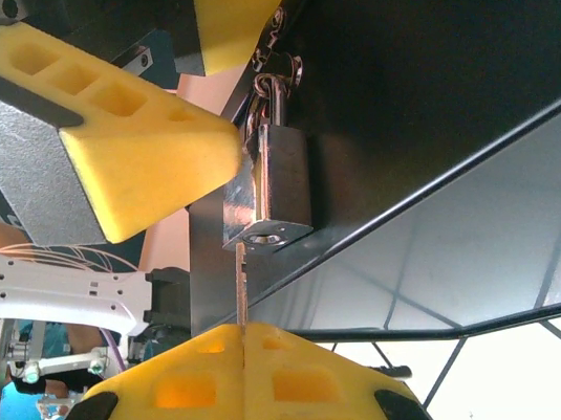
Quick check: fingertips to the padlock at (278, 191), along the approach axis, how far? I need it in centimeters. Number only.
2.5
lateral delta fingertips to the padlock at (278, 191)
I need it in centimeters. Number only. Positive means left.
-0.9
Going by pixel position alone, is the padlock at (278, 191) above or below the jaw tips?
above
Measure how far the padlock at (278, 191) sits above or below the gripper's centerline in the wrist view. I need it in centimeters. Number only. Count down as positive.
-2.7
